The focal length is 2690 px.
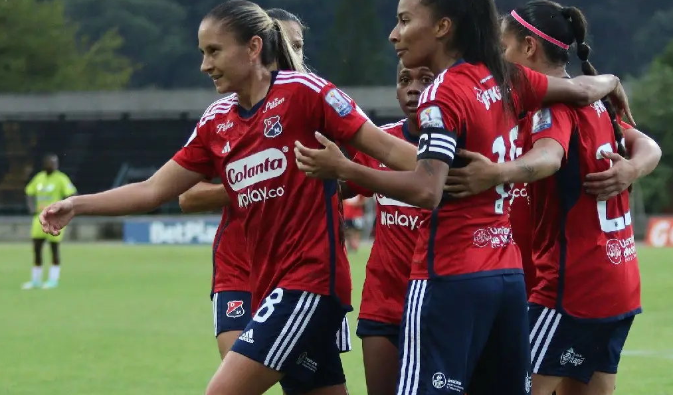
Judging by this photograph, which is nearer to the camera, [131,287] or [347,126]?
[347,126]

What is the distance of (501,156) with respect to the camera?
924cm

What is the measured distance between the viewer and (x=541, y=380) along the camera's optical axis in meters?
10.4

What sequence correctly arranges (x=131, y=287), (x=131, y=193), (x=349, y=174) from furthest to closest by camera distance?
(x=131, y=287) > (x=131, y=193) > (x=349, y=174)

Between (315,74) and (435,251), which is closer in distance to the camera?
(435,251)

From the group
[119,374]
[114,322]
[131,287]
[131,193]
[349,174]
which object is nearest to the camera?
[349,174]

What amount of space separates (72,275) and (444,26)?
3902 centimetres

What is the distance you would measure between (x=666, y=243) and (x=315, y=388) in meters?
64.1

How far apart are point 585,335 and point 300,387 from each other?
44.1 inches

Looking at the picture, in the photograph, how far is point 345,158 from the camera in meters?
8.82

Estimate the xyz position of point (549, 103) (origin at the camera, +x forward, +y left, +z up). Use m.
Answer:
(9.97, -0.79, 0.35)

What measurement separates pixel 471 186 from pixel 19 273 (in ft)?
134

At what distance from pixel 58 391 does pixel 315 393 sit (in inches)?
351

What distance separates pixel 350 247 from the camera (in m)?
64.1

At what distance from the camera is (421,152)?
8.74 m

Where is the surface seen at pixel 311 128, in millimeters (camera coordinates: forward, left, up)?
(10166, 95, 261)

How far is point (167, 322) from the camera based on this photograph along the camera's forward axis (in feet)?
97.3

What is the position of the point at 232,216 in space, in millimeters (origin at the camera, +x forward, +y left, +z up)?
(12288, 473, -88)

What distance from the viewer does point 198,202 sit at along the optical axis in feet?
41.7

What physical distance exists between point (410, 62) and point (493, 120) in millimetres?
452

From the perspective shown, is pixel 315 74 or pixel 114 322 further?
pixel 114 322

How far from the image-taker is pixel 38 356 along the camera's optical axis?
23205mm

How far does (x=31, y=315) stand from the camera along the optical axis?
104 feet
